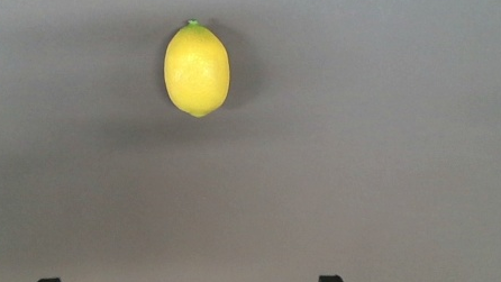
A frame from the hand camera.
**What is the length of the lemon located at x=197, y=71 at its widest or tallest, whichever is longer?**
9.1 centimeters

**need width of the lemon located at x=197, y=71**
5.9 centimeters

